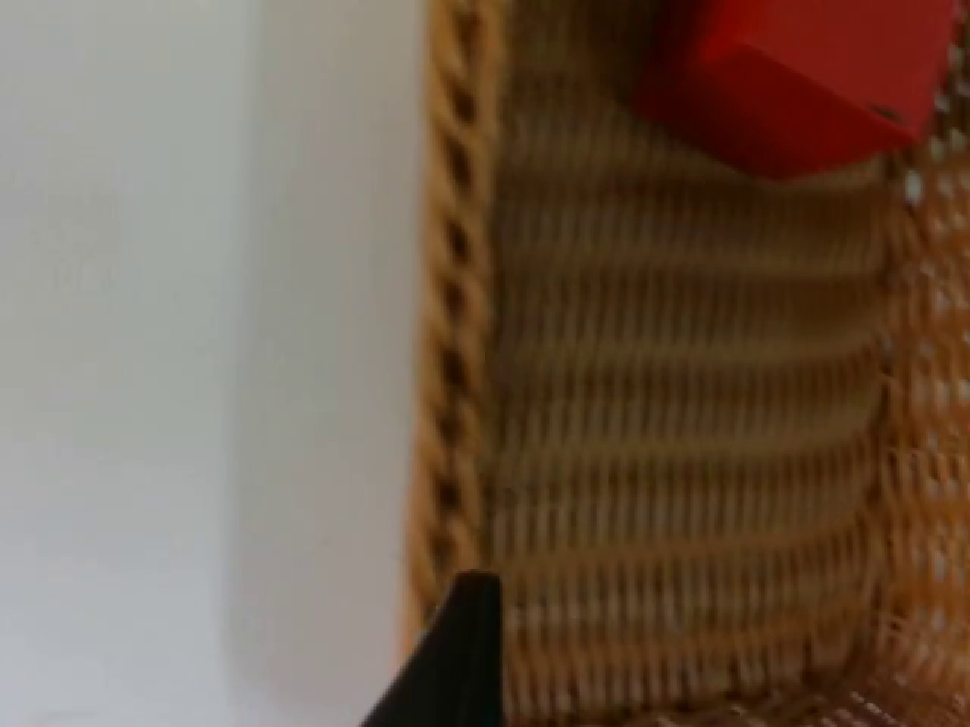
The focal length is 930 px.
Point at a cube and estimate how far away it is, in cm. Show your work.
Location: (796, 78)
Edges: (637, 88), (934, 88)
Apparent size = 934 - 637 = 297 px
Physical size: about 6.7 cm
Distance = focal length * physical size / apparent size = 930 * 6.7 / 297 = 21.0 cm
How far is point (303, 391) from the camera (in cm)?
22.8
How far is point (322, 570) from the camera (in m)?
0.23
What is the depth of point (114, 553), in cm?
21.5
